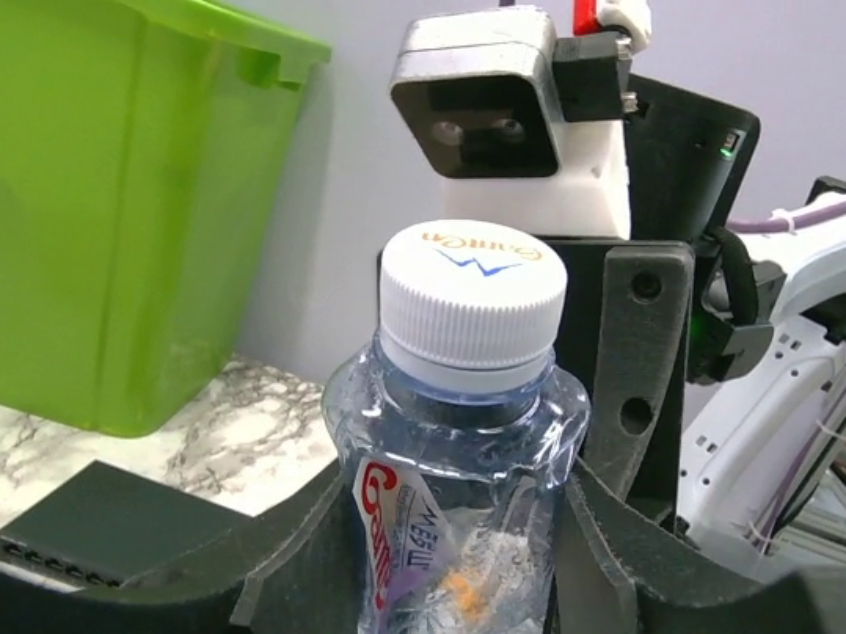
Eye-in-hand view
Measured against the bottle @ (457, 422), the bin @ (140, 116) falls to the left in the image.
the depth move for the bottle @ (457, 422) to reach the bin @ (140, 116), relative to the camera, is farther
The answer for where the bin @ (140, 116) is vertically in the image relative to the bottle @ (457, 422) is up.
